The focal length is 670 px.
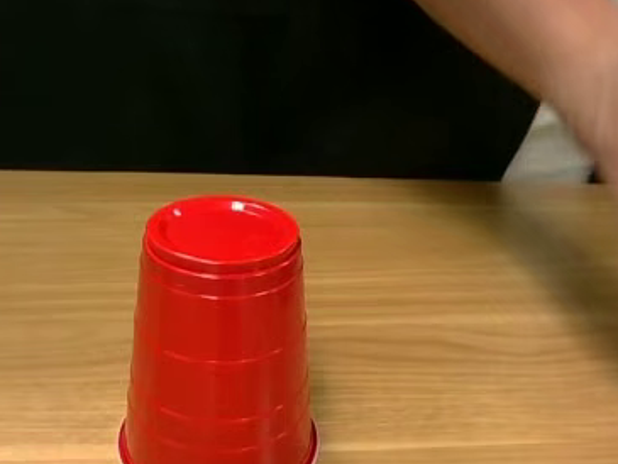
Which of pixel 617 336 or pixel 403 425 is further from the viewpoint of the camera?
pixel 617 336

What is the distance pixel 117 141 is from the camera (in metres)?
0.624

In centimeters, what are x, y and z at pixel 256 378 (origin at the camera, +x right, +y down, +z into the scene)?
(-2.0, 5.6, 25.0)

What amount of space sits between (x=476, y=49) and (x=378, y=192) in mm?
185

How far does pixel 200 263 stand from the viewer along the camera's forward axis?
0.232 meters

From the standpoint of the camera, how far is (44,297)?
0.408 metres

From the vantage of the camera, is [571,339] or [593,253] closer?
[571,339]

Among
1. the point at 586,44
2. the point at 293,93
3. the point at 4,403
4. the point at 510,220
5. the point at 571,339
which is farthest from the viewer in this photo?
the point at 293,93

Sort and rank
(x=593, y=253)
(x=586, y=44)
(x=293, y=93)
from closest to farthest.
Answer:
(x=586, y=44) → (x=593, y=253) → (x=293, y=93)

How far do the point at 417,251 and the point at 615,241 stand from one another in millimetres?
176

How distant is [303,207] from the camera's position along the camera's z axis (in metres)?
0.565

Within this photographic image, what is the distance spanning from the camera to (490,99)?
0.637m

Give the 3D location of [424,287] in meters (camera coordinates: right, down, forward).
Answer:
(0.079, 0.039, 0.461)

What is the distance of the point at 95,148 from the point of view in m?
0.624

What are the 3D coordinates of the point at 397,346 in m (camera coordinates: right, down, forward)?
(0.052, 0.068, 0.394)

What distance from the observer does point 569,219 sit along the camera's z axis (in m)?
0.589

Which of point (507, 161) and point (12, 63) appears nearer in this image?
point (12, 63)

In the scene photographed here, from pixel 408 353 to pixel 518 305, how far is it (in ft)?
0.341

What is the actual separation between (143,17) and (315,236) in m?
0.249

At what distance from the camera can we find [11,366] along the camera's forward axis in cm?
34.3

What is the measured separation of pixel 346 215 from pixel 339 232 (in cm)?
3.5

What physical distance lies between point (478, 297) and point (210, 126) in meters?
0.307

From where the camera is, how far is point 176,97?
615mm
